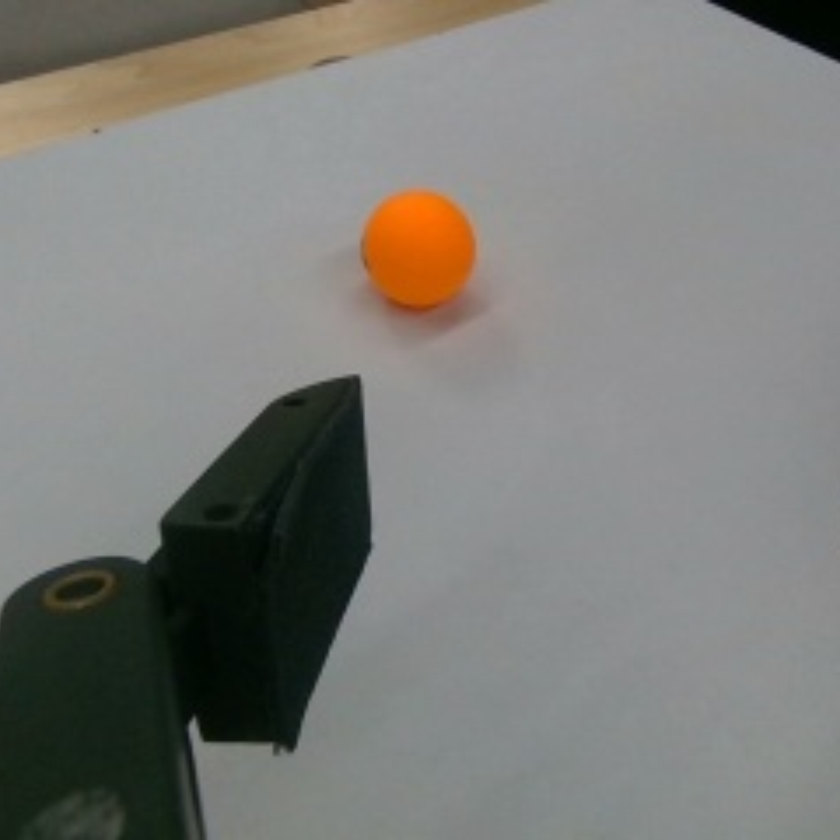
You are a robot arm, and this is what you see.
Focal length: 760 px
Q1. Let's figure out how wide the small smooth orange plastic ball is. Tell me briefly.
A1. Somewhere near 3.8 cm.

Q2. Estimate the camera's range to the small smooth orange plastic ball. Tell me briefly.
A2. 25.7 cm.

